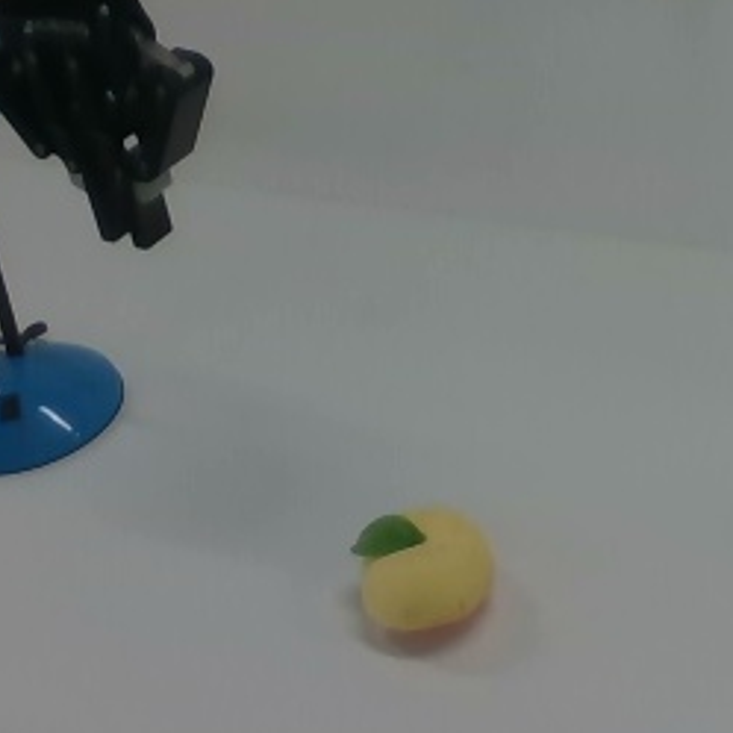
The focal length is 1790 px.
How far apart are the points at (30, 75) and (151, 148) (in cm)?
6.5
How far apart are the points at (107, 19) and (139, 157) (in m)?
0.066
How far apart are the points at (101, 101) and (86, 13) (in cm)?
4.2
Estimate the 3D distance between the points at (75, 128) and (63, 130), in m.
0.007
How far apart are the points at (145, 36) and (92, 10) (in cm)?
2.6
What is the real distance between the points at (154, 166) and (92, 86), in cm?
4.4
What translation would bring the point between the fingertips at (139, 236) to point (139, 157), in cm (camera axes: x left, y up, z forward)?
-1.0, 3.4, -5.1
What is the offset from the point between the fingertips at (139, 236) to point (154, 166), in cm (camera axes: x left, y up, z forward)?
-1.7, 3.0, -5.3
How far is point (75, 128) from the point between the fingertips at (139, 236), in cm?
6.4
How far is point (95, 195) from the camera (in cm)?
84.0
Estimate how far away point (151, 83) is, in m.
0.787
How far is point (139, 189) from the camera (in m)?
0.827
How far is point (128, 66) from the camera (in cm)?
78.2
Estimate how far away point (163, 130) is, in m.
0.788
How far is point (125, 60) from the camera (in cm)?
78.0
